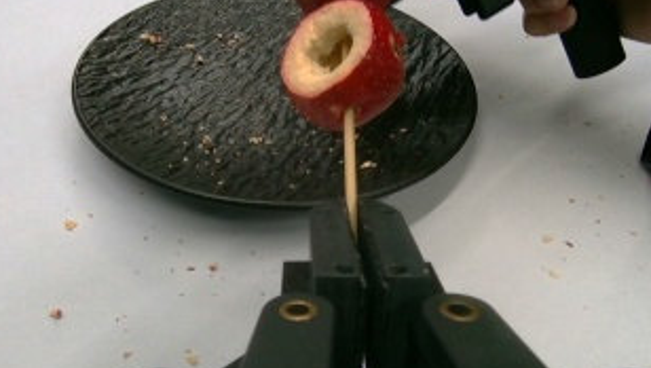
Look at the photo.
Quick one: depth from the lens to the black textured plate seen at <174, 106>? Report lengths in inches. approximately 9.1in
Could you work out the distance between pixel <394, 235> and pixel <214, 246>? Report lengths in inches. approximately 4.5in
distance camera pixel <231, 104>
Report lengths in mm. approximately 241mm
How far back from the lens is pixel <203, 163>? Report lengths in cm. approximately 19.8cm
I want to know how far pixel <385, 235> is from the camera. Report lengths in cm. approximately 9.0cm
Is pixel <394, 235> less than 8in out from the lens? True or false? true
